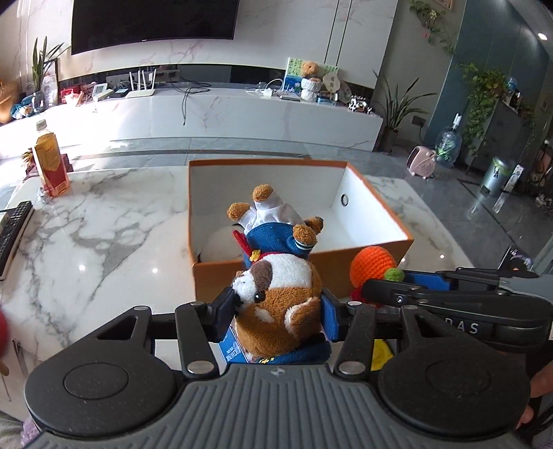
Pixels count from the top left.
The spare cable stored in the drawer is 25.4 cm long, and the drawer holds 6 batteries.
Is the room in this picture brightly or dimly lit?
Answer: The room is brightly lit.
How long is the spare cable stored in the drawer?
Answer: The spare cable is 25.4 cm long.
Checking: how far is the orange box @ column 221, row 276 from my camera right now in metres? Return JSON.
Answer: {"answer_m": 0.24}
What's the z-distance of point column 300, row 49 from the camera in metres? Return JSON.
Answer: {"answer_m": 1.74}
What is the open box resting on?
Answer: The open box is resting on a white marble surface with grey veins.
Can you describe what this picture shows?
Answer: A black gripper is at a plush toy in front of an open box on a marble surface, with a long white counter, plants and windows in the background.
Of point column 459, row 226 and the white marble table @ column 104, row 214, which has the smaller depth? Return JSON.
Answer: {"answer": "white marble table @ column 104, row 214"}
